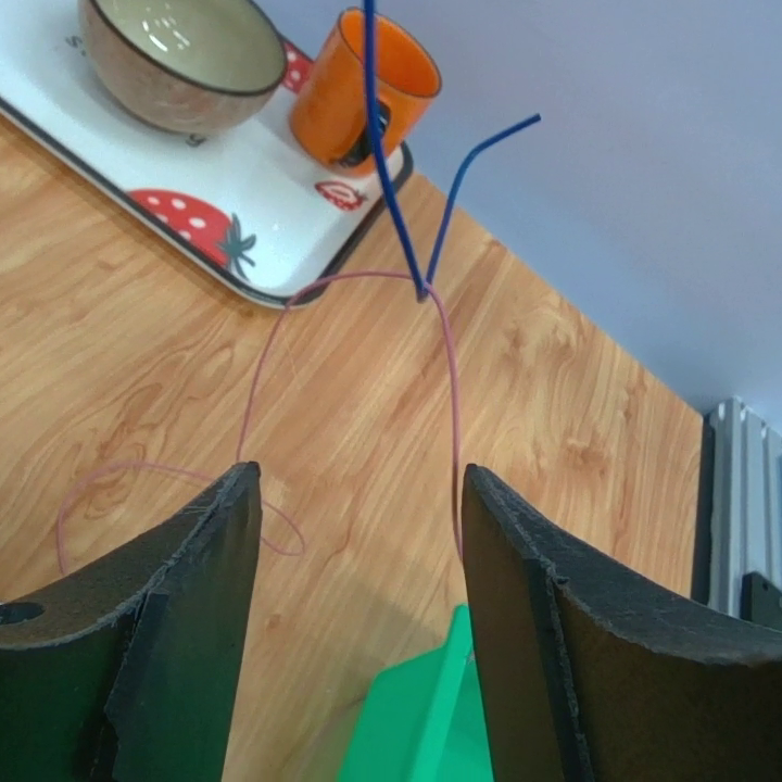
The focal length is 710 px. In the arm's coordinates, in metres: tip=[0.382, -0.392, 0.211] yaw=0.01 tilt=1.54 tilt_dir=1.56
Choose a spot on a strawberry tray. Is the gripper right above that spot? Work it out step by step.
Strawberry tray: pixel (259, 181)
Going straight down, the gripper lands at: (135, 703)
Offset right in the image ≈ 0.012 m
Offset up in the image ≈ 0.340 m
Image right, in the arm's axes = (cos(yaw), sin(yaw)) = (cos(0.01), sin(0.01)) = (1.000, 0.010)
Image up, in the arm's axes = (-sin(yaw), cos(yaw)) = (-0.010, 1.000)
Move = offset right × image right + offset up × image up = 0.012 × (1.000, 0.010) + 0.340 × (-0.010, 1.000) = (0.009, 0.340) m
Target = tip + move = (0.382, -0.392) + (0.009, 0.340) = (0.391, -0.052) m
Length of the move = √(0.009² + 0.340²) = 0.340 m
Lined up (within 0.02 m)? 0.340 ≥ 0.02, so no
